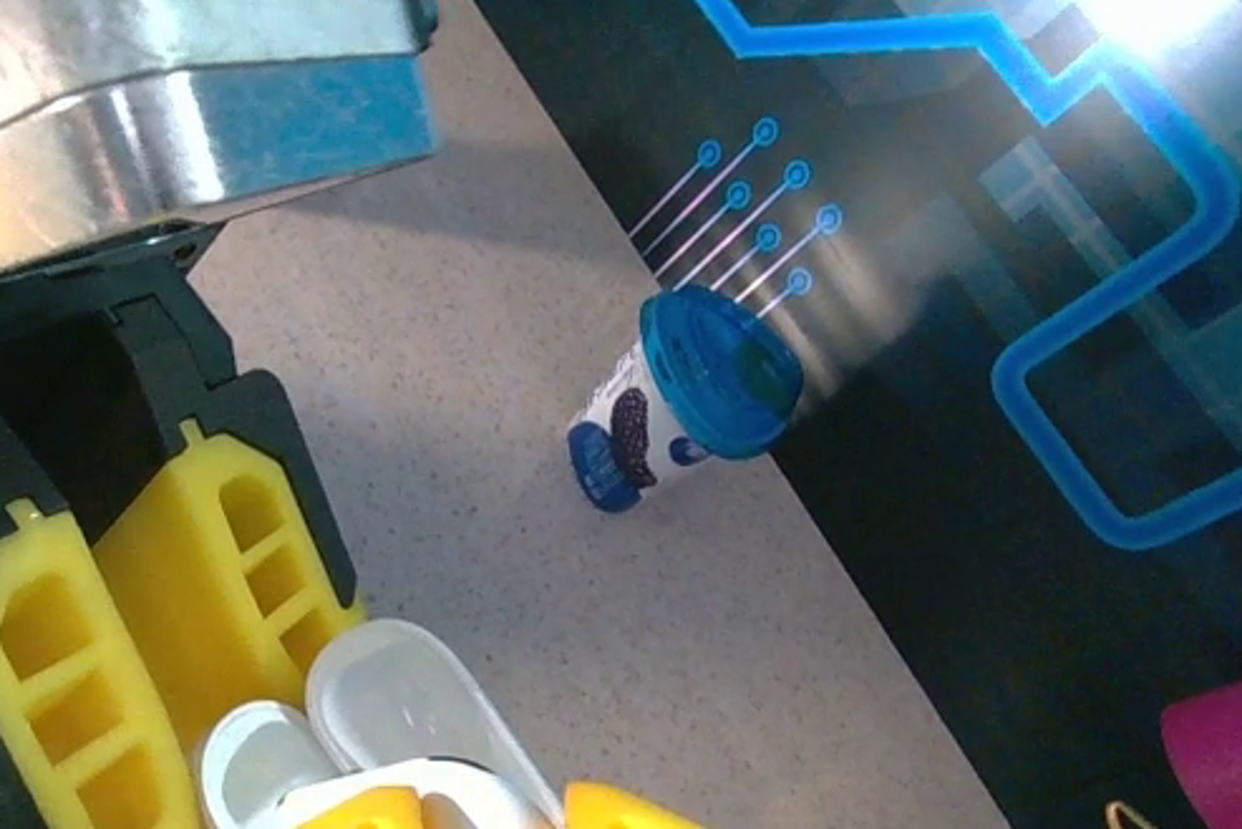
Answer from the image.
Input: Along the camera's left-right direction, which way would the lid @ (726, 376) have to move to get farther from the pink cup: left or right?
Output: Left.
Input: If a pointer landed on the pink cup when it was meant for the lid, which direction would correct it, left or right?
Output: Left.
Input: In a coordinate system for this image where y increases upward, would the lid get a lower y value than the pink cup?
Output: No.
